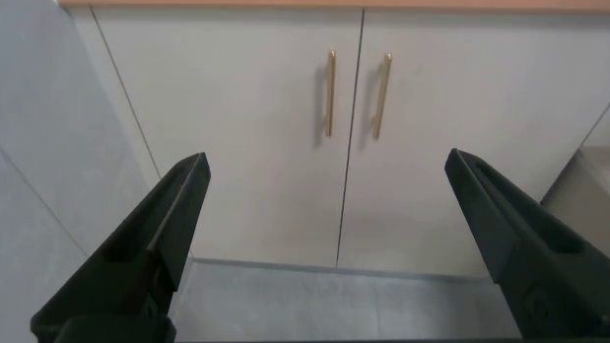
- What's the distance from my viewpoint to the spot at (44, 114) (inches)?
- 17.9 in.
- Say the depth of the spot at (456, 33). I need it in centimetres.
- 44.8 cm.
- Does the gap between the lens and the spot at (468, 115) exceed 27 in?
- Nope.
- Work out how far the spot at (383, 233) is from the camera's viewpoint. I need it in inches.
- 29.7 in.
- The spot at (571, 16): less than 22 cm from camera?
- Nope.
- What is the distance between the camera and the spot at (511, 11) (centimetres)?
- 42.1 cm.
